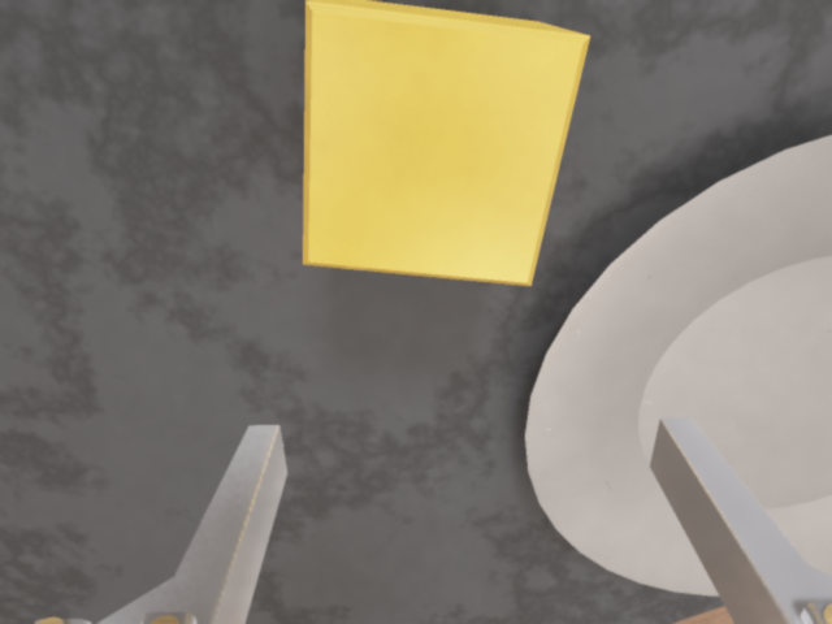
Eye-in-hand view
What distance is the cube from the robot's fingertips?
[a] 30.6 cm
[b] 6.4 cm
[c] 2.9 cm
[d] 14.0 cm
[b]
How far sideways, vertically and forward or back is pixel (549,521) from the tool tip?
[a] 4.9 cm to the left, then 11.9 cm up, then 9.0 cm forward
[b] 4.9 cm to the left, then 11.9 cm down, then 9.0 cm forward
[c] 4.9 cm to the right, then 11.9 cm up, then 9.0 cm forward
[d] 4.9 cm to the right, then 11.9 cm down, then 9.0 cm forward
[d]
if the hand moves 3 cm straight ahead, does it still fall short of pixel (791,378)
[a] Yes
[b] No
[a]
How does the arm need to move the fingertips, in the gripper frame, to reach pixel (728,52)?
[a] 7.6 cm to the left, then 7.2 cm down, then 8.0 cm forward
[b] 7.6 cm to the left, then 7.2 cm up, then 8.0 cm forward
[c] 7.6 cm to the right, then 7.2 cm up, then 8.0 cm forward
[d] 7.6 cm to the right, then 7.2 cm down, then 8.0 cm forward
[c]
